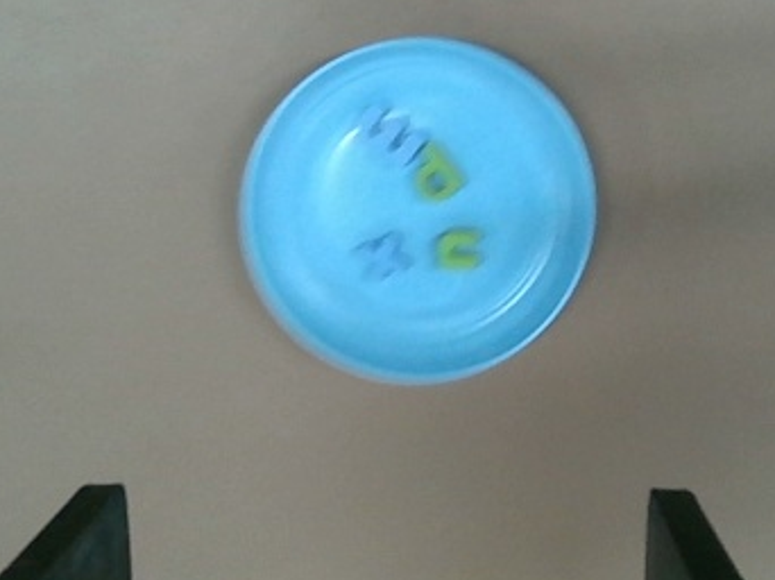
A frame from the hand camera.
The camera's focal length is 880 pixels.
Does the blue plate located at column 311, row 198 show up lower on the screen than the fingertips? No.
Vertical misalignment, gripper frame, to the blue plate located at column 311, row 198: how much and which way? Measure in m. Up by 0.036 meters.
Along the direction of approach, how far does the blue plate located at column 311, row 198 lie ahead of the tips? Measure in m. 0.358 meters.
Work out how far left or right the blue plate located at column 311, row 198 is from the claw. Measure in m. Left by 0.067 meters.
